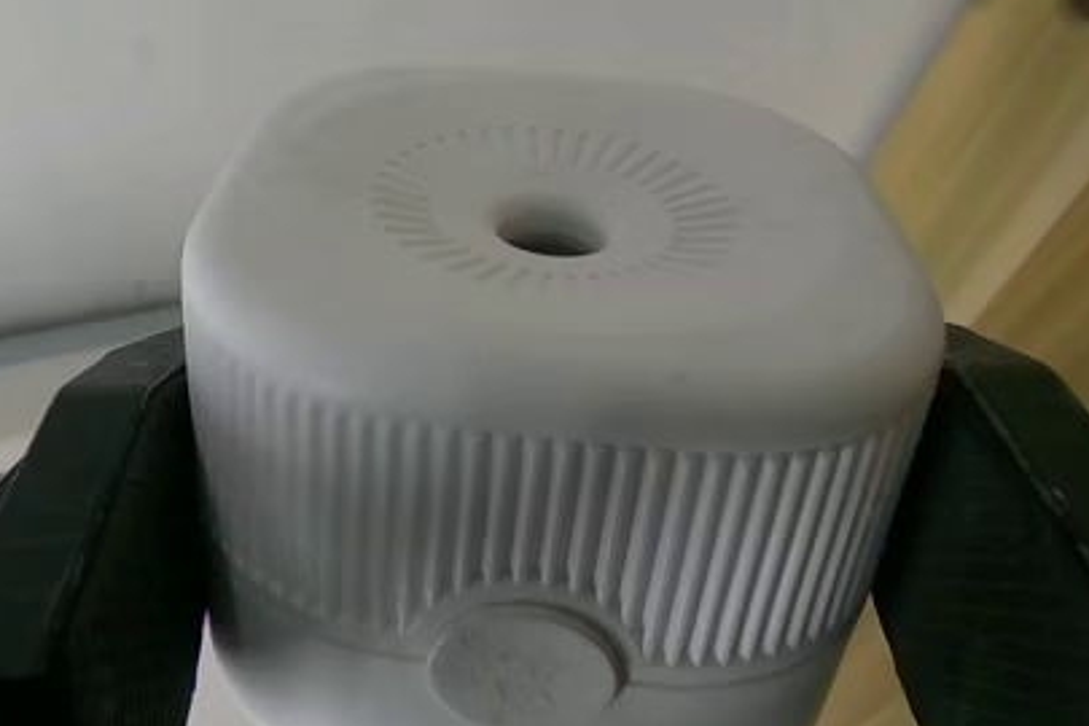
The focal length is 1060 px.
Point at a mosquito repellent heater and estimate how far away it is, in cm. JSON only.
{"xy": [552, 426], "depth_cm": 6.4}
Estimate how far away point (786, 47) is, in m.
0.266
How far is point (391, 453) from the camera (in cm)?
6.6
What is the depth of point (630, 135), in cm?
9.4
